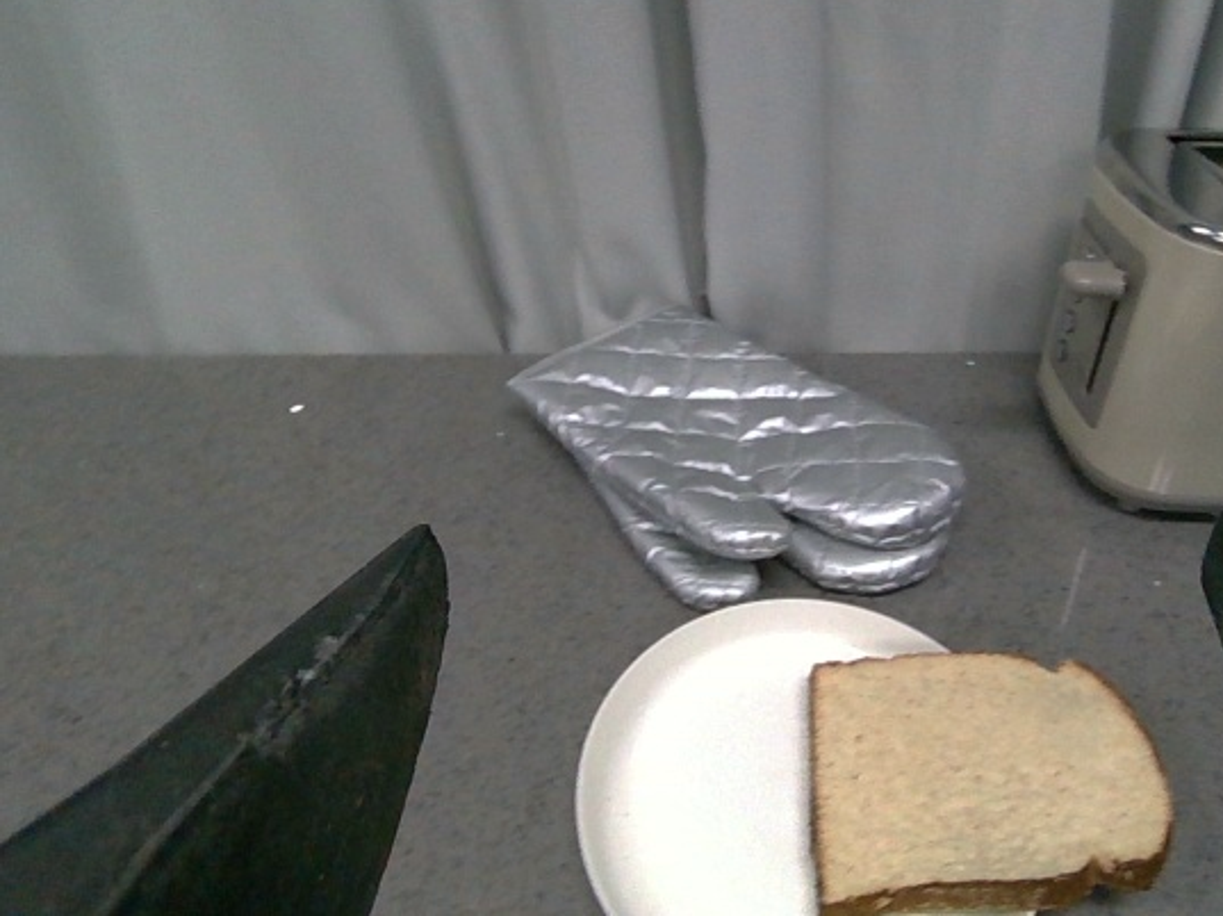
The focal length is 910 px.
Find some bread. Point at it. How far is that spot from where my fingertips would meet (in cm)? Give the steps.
Where the fingertips would meet: pixel (820, 547), depth ≈ 10.2 cm
Bread: pixel (980, 780), depth ≈ 36.7 cm
Ahead = object depth - fingertip depth = 36.7 - 10.2 = 26.5 cm
Right of the fingertips ≈ 9.2 cm
Down from the fingertips ≈ 14.3 cm
Straight-line distance = sqrt(ahead^2 + right^2 + down^2) = sqrt(26.5^2 + 9.2^2 + 14.3^2) = 31.5 cm
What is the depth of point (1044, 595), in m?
0.484
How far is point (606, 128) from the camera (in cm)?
57.3
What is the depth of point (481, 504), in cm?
53.5
